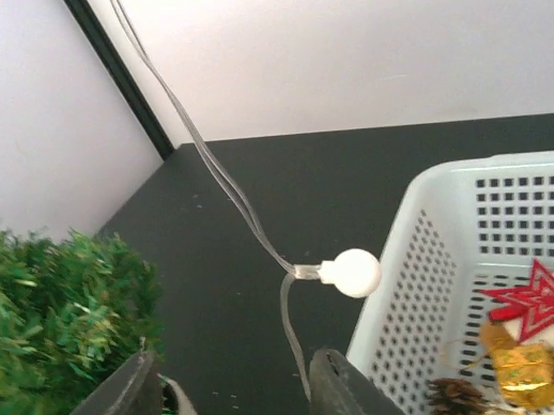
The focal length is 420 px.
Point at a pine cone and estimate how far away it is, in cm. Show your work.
Position in the image: (457, 404)
Opposite edges: (431, 412), (482, 412)
Span in the image = 482 - 431 = 51 px
Physical span ≈ 3.4 cm
Distance from the camera = focal length * physical span / span in the image = 420 * 3.4 / 51 = 28.0 cm
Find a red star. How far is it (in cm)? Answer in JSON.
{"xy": [540, 303], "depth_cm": 32.7}
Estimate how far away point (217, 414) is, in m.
0.416
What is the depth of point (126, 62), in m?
0.879
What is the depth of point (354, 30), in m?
0.577
